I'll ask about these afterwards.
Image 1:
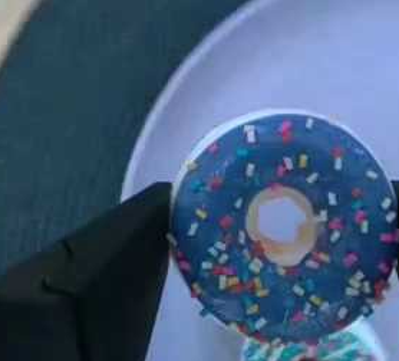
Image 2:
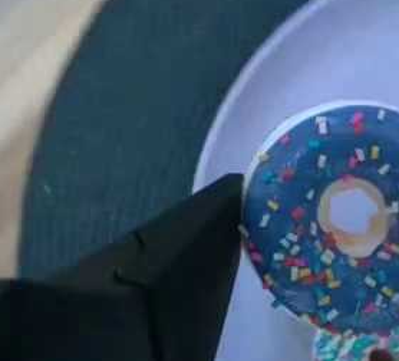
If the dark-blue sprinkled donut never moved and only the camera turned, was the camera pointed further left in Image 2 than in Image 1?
yes
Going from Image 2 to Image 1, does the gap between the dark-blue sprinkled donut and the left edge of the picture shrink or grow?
shrink
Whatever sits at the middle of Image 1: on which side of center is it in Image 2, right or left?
right
